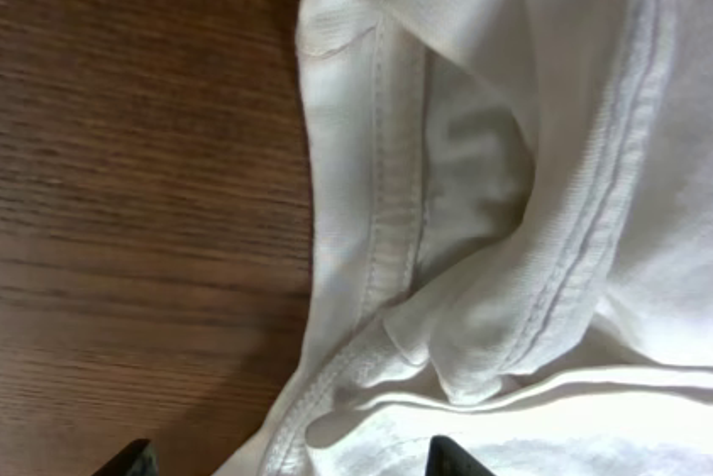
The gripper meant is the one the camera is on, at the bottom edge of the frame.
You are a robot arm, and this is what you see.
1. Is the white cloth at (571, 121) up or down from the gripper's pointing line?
Up
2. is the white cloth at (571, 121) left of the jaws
Nope
